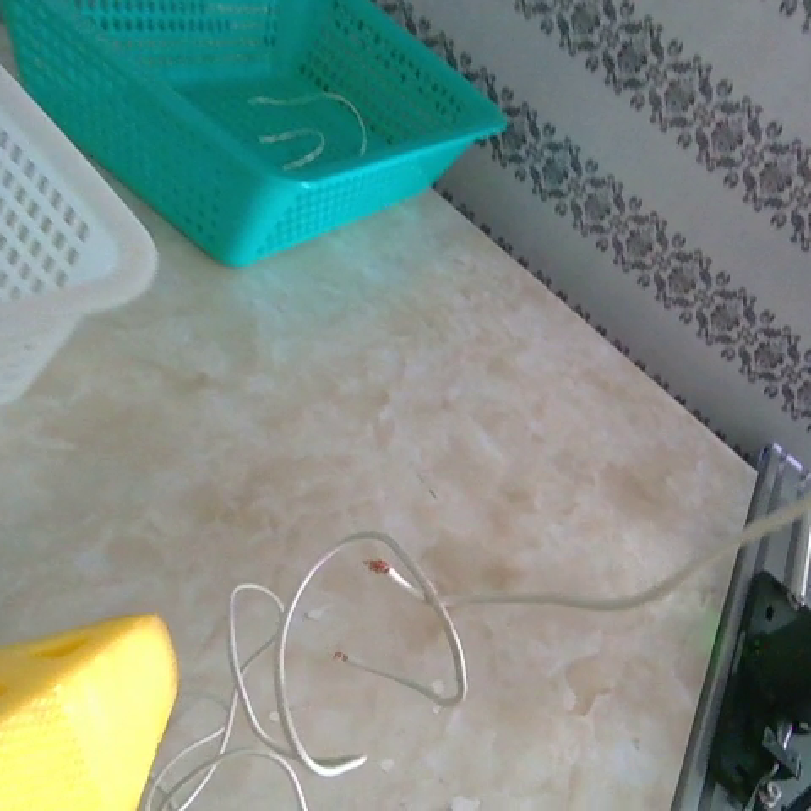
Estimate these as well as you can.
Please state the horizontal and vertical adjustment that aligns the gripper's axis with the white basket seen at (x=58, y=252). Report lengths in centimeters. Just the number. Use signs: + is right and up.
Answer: [-20.0, +0.6]
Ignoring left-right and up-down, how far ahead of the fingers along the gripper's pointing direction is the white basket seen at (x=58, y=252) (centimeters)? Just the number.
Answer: 22.7
